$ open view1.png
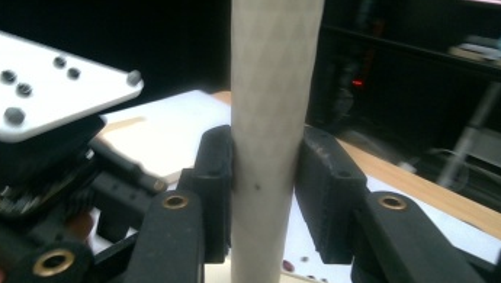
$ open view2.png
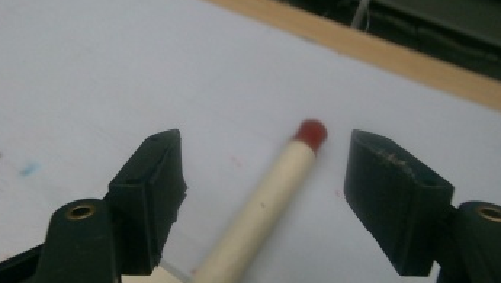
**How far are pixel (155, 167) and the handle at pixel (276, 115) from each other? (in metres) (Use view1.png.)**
0.38 metres

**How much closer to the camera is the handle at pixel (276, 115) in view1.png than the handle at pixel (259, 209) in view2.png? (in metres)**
0.12 metres

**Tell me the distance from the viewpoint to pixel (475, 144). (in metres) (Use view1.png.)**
1.51 metres

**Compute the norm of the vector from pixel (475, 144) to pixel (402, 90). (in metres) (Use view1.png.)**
0.43 metres

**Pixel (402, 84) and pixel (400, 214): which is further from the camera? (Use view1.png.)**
pixel (402, 84)

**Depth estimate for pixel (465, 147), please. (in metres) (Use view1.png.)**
1.52 metres

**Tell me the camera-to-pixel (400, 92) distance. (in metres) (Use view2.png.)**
0.30 metres

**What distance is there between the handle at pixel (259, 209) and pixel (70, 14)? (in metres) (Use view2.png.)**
0.30 metres

